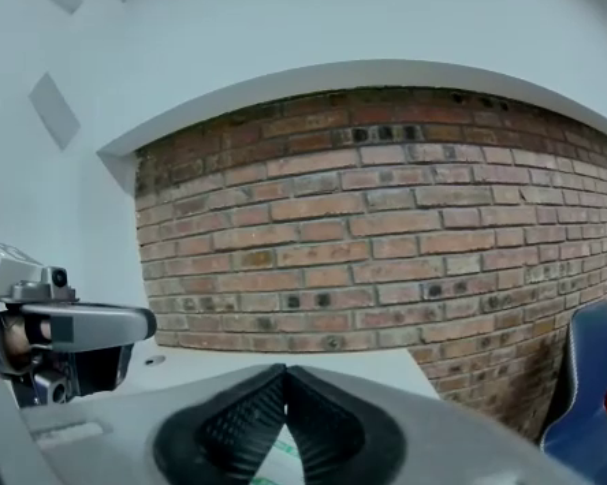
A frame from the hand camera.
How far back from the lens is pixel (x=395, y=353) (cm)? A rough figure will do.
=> 48 cm.
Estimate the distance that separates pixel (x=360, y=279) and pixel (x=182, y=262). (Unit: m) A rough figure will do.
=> 0.51 m.
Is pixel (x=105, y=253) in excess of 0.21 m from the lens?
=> Yes.
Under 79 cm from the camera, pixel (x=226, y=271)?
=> Yes.
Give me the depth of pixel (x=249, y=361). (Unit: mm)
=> 494 mm.
